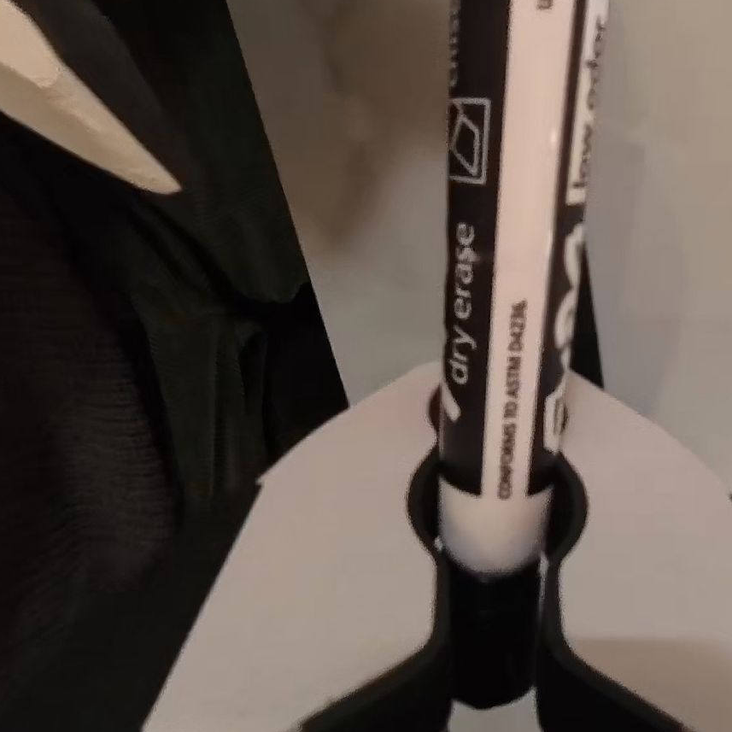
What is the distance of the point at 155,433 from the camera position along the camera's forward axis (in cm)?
33.4

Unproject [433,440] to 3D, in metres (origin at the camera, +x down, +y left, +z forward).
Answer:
(0.012, -0.012, 0.105)

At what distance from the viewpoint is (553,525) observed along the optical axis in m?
0.10

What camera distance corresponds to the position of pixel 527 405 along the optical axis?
0.286ft

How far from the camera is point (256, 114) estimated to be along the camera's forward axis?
1.058 feet

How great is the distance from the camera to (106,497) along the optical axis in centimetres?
31.0

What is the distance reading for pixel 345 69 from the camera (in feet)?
0.68

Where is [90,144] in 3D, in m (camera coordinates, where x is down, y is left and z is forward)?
(-0.028, 0.034, 0.102)

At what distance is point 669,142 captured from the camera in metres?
0.18

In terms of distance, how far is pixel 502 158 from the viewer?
78 mm

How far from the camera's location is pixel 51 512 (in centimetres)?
29.4

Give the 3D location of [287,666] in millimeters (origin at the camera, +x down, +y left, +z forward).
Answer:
(31, 7, 72)
